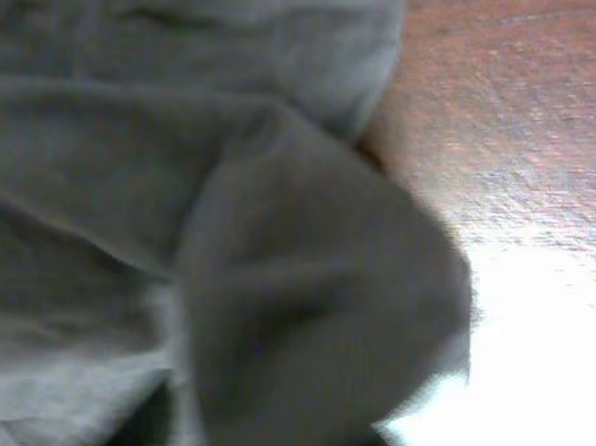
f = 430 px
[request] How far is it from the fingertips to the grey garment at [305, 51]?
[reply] approximately 3.4 in
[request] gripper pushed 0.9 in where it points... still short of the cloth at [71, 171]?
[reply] yep
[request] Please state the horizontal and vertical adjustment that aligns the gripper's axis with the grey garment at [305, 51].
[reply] 0.6 in right, then 2.7 in up
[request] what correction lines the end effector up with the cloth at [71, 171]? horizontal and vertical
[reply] 2.0 in left, then 1.5 in up
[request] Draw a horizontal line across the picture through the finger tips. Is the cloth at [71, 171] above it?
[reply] yep
